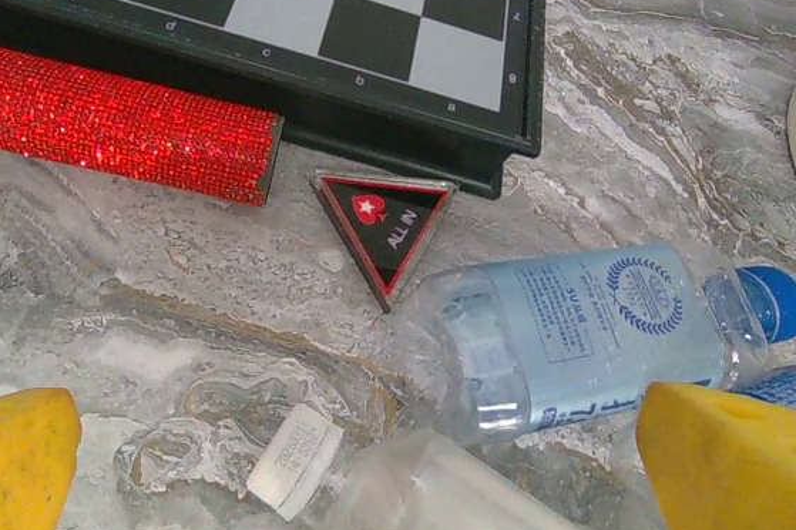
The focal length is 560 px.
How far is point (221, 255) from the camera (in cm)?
22.8
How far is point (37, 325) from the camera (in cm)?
20.2
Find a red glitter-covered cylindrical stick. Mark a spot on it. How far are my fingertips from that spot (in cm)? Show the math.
Where the fingertips would meet: at (355, 417), depth ≈ 9.3 cm
Red glitter-covered cylindrical stick: at (70, 116), depth ≈ 20.2 cm
Ahead = object depth − fingertip depth = 20.2 − 9.3 = 10.9 cm
Right of the fingertips ≈ -10.2 cm
Down from the fingertips ≈ -6.8 cm
Total distance = √(ahead² + right² + down²) = √(10.9² + (-10.2)² + (-6.8)²) = 16.4 cm
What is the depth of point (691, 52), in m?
0.34
